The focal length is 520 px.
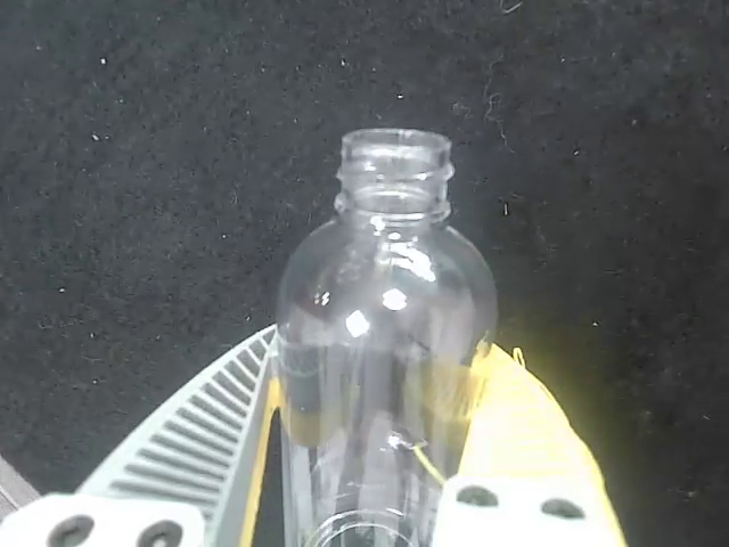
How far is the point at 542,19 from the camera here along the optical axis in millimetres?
140

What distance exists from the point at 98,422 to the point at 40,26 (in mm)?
127

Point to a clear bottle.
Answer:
(387,275)

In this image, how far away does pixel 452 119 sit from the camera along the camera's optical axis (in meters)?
0.147

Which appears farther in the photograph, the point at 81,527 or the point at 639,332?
the point at 639,332

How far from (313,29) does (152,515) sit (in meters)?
0.127

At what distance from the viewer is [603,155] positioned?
145mm

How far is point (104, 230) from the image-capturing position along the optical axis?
165mm

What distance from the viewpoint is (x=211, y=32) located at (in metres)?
0.149

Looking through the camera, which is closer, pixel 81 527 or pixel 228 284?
pixel 81 527

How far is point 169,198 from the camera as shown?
0.161 meters

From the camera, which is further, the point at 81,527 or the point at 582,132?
the point at 582,132

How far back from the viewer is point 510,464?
8.8 cm

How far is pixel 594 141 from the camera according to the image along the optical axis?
5.69 inches

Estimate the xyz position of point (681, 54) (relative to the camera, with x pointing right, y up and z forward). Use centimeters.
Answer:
(8.8, 5.7, 13.8)

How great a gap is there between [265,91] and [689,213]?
0.125 meters

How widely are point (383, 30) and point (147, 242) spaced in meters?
0.096

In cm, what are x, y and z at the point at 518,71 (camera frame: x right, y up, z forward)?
(4.6, 5.4, 14.3)
